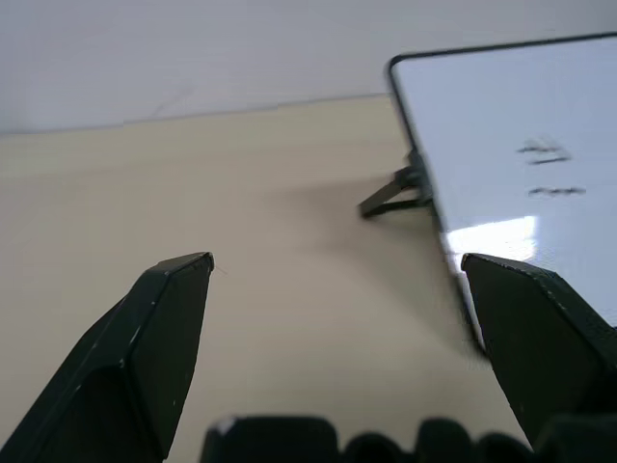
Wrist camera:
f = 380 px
Prompt: Determine whether pixel (314,259) is located at a distance greater than 40 cm from the camera.
Response: No

Prompt: Could you estimate how far pixel (447,217) is from the camera (cm)? Reply in plain English.
Response: The distance from the camera to pixel (447,217) comes out to 21.9 cm.

Prompt: Of pixel (254,424) and pixel (259,402), which one is farther from the camera? Reply in plain English.
Response: Checking pixel (259,402) against pixel (254,424), the farther from the camera turns out to be pixel (259,402).

Prompt: Pixel (614,305) is further than pixel (588,391) by how much (cm)? Reply in plain English.
Response: In this image, pixel (614,305) is behind pixel (588,391) by roughly 15.3 cm.

Prompt: depth of pixel (426,330)
In cm, please. Reply in plain English.
Response: Pixel (426,330) is at a depth of 22.4 cm.

